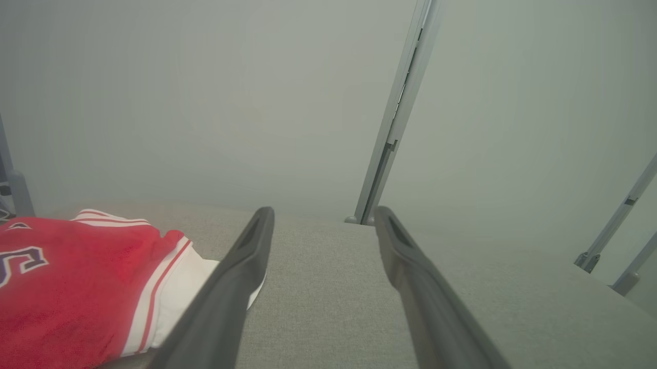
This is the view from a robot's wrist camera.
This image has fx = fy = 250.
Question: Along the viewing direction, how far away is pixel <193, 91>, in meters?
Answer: 0.595 meters.

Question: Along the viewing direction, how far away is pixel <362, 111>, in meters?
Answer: 0.670 meters.

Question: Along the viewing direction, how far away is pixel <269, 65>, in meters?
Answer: 0.594 meters.

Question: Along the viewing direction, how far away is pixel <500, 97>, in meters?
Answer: 0.695 meters.

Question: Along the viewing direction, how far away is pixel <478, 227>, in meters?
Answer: 0.878 meters.

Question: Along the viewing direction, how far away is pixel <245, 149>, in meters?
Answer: 0.670 meters.

